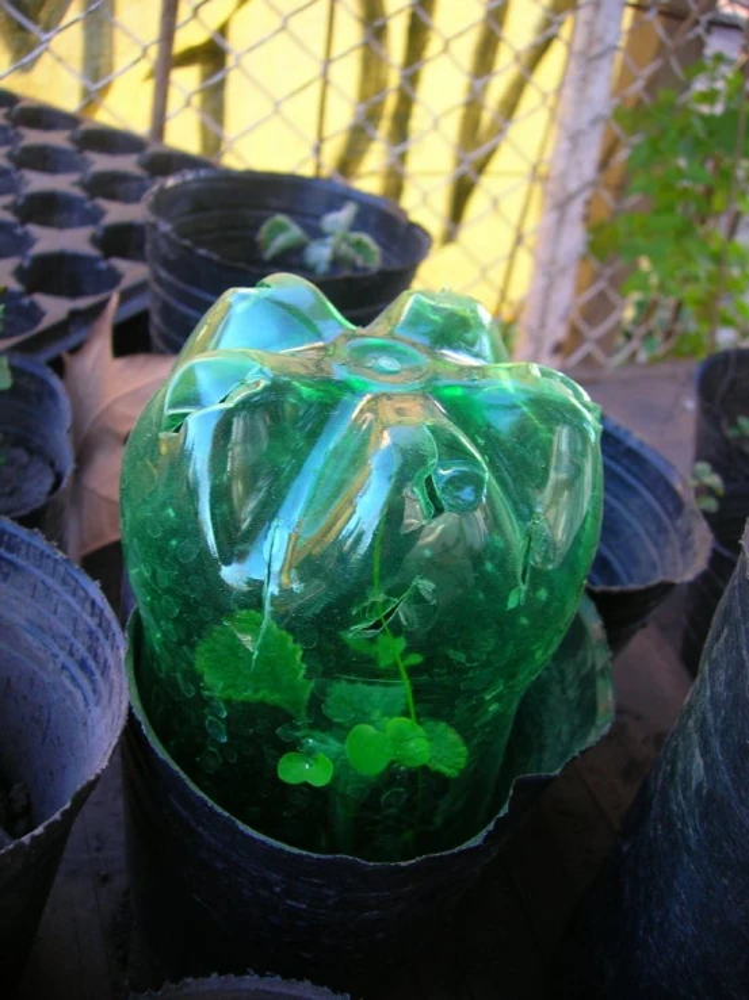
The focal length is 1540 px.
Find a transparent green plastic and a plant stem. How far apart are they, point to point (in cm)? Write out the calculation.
Transparent green plastic: at (354, 559), depth ≈ 35.1 cm
Plant stem: at (388, 628), depth ≈ 36.0 cm
Offset across the image ≈ 1.8 cm
Depth offset = 36.0 − 35.1 = 0.9 cm
Distance = √(offset across the image² + depth offset²) = √(1.8² + 0.9²) = 2.0 cm
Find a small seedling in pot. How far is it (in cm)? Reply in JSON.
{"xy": [323, 246], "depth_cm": 63.1}
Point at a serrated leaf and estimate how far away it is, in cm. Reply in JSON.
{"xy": [253, 663], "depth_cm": 36.6}
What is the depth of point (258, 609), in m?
0.362
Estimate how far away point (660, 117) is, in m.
0.811
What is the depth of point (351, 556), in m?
0.351
